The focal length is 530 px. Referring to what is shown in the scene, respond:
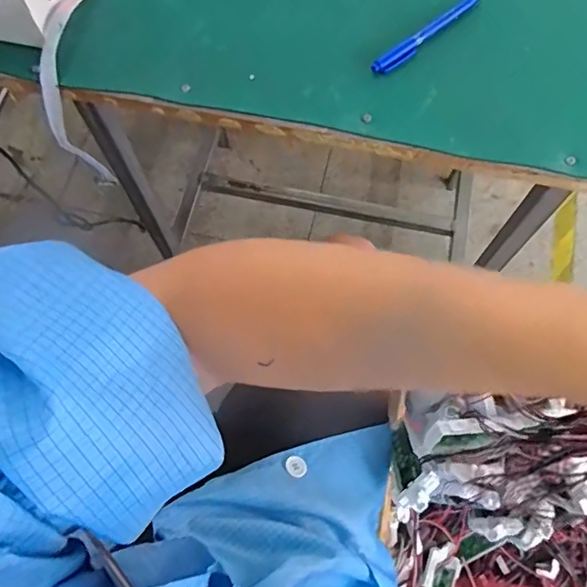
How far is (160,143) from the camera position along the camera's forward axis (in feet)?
4.208

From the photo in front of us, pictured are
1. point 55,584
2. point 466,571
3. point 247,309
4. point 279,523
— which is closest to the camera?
point 55,584

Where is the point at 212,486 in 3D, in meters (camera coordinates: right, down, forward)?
(-0.068, 0.164, 0.448)

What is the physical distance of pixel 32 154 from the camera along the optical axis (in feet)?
3.954

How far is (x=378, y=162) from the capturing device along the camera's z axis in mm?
1254

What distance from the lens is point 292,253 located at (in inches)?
10.14

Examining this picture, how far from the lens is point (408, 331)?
241 millimetres

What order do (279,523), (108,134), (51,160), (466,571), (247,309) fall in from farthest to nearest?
(51,160) → (466,571) → (108,134) → (279,523) → (247,309)

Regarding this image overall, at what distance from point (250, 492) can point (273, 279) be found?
0.866 feet

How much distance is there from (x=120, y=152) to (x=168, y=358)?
19.85 inches

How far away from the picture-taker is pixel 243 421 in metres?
0.479

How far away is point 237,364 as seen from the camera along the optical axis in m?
0.287

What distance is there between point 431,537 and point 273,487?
46.8cm

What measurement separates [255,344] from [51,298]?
0.103 meters

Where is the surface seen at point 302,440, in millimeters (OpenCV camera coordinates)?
(9, 137, 491)

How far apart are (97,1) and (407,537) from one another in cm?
74.7

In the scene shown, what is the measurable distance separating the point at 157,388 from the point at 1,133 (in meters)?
1.207

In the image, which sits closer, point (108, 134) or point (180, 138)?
point (108, 134)

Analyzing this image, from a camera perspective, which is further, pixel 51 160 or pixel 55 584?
pixel 51 160

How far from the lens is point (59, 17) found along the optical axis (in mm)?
459

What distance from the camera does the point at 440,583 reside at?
767 millimetres

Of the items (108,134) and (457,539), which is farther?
(457,539)

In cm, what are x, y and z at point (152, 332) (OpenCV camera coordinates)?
(-6.5, 1.8, 24.4)
